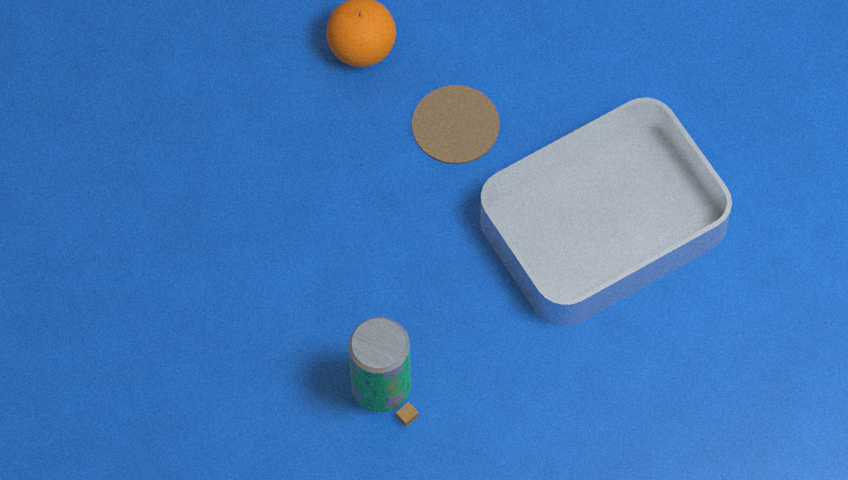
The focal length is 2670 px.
Question: What's the camera depth reading for the bin at (x=604, y=211)?
Answer: 3.05 m

Question: What's the z-distance of the coaster at (x=455, y=124) from the camera?
Answer: 3.10 m

Question: How far off is the can at (x=380, y=364) from whoever took this picture?
Answer: 2.84 m

Question: How far is the block at (x=407, y=414) from where the picture was taken?
Answer: 2.93 m

Question: how far between the coaster at (x=455, y=124) and the block at (x=407, y=414)
Answer: 0.37 m

Question: Estimate depth: the spot at pixel (x=615, y=193).
Answer: 3.06 m

